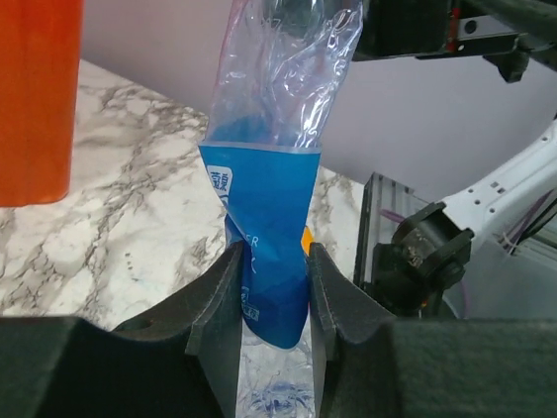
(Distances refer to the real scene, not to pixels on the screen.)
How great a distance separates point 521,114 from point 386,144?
9.39 inches

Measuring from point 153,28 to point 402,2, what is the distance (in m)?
0.64

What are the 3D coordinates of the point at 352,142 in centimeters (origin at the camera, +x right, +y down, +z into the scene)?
(14.6, -13.1, 75.2)

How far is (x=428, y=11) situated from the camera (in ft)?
0.59

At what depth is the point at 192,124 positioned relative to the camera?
27.69 inches

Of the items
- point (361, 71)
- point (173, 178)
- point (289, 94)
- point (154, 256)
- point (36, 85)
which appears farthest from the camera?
point (361, 71)

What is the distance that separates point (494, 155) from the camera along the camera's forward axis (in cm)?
70.8

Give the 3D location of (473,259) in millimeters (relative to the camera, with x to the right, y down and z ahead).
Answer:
(353, 91, 686)

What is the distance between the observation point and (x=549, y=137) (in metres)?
0.43

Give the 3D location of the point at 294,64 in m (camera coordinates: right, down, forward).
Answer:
(0.005, -0.043, 0.114)

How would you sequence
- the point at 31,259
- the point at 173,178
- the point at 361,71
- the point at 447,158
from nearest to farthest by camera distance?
the point at 31,259, the point at 173,178, the point at 361,71, the point at 447,158

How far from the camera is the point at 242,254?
13.1cm

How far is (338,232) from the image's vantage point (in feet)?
2.01

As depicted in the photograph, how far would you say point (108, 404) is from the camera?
0.05 meters

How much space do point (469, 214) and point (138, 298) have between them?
0.38 meters

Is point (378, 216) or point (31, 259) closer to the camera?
point (31, 259)

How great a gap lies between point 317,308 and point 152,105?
68.9 centimetres

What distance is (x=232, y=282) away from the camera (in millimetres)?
110

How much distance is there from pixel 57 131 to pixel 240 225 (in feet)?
1.23

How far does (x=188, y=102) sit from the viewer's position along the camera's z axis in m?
0.78

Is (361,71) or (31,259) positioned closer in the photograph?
(31,259)

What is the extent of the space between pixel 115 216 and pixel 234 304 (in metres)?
0.42
